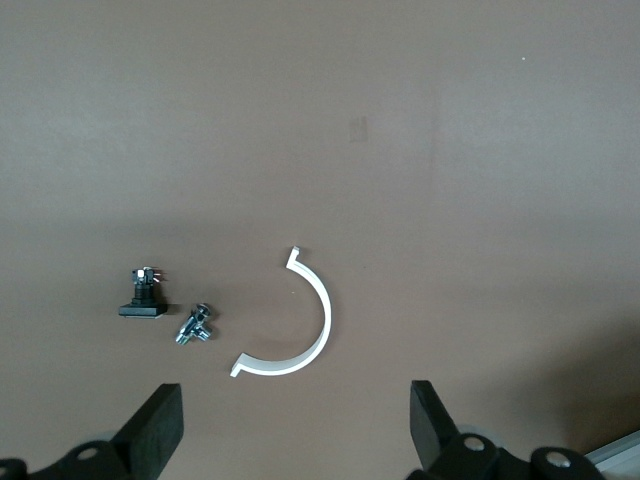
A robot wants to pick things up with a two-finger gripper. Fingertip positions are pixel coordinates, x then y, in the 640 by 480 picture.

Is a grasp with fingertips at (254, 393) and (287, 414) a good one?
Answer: No

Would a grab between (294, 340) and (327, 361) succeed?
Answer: Yes

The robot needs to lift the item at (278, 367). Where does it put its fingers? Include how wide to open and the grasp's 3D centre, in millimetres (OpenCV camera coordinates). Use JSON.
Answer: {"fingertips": [[311, 333], [331, 343]], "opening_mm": 30, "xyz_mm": [-2, 128, 525]}

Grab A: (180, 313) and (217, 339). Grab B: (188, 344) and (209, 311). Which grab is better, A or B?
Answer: A

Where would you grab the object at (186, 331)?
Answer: [[179, 317], [217, 337]]

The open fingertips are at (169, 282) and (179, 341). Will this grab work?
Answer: No

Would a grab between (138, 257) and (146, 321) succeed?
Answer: Yes

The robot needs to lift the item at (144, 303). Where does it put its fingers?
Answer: [[121, 293], [169, 294]]

